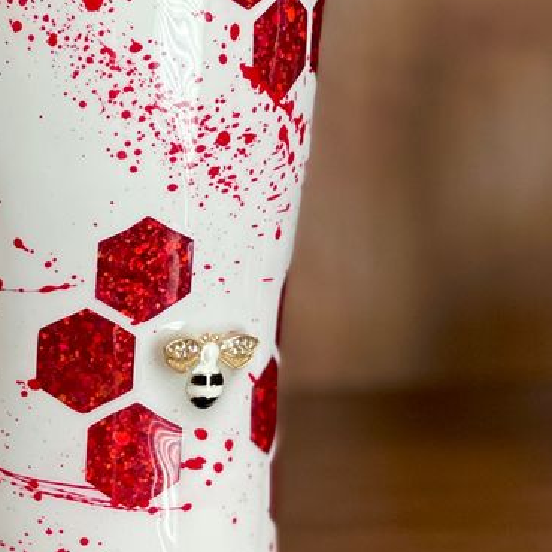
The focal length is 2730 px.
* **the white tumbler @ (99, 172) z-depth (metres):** 0.485
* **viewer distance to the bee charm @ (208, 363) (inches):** 19.6
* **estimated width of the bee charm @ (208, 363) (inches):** 0.6
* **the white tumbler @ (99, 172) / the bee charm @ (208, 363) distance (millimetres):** 42
